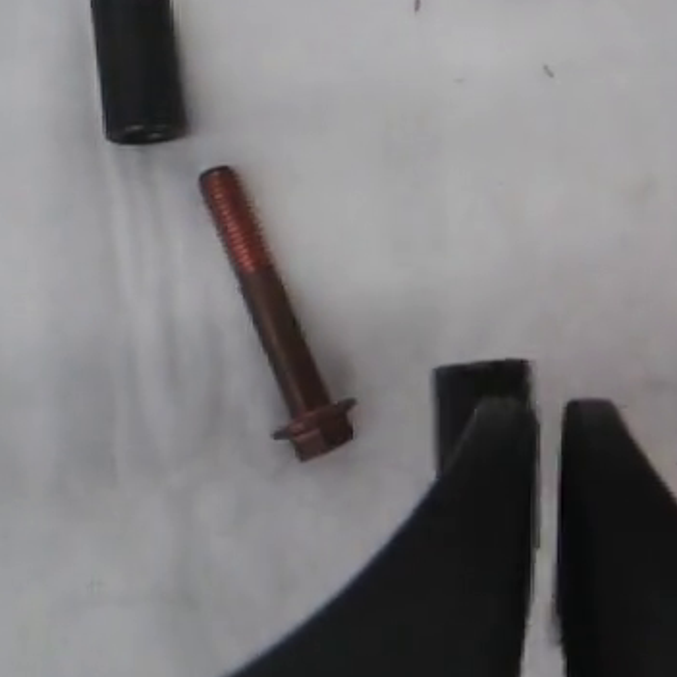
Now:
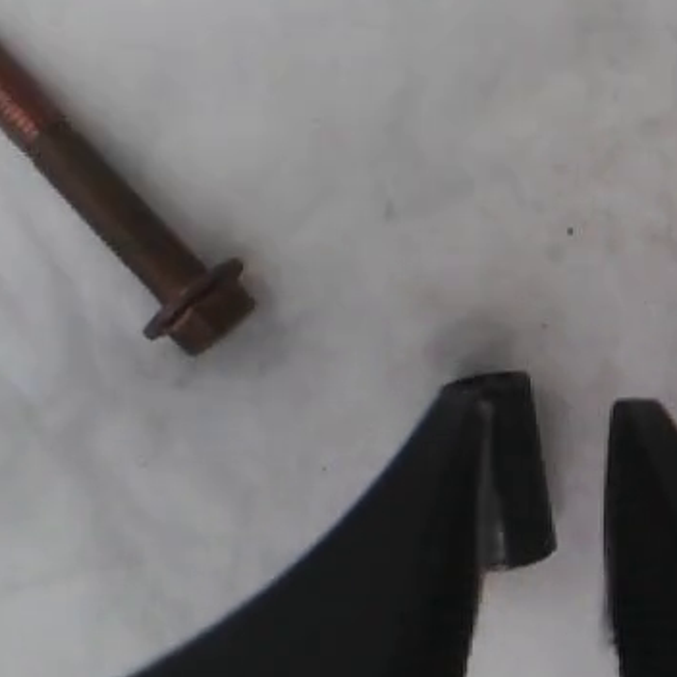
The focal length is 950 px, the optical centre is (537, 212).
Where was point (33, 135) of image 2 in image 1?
[249, 270]
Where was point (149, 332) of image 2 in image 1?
[277, 434]
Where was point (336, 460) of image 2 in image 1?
hidden
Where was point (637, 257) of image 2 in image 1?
hidden
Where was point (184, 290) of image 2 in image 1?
[312, 412]
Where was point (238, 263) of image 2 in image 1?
[352, 402]
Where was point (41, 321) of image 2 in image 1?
[194, 399]
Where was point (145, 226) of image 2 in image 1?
[300, 356]
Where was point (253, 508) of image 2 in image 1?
[291, 590]
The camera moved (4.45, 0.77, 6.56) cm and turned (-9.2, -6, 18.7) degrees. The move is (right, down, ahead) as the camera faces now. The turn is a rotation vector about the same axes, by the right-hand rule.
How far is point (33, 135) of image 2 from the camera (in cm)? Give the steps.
In image 1: (249, 270)
Lens distortion: small
Corrected for the turn = (249, 270) rotated by (9.2, 6, -18.7) degrees = (362, 191)
Disparity in x = 362 − 33 = 329 px
Pixels from centre = 362 − 537 = -175 px
Depth = (focal length × move right − pixels from centre × move ahead) ÷ disparity = (950 × 4.45 − (-175) × 6.56) ÷ 329 = (4227.5 − (-1148)) ÷ 329 = 5375.5 ÷ 329 = 16.3 cm
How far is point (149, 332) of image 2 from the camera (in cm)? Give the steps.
In image 1: (277, 434)
Lens distortion: small
Corrected for the turn = (277, 434) rotated by (9.2, 6, -18.7) degrees = (442, 329)
Disparity in x = 442 − 149 = 293 px
Pixels from centre = 442 − 537 = -95 px
Depth = (focal length × move right − pixels from centre × move ahead) ÷ disparity = (950 × 4.45 − (-95) × 6.56) ÷ 293 = (4227.5 − (-623.2)) ÷ 293 = 4850.7 ÷ 293 = 16.6 cm
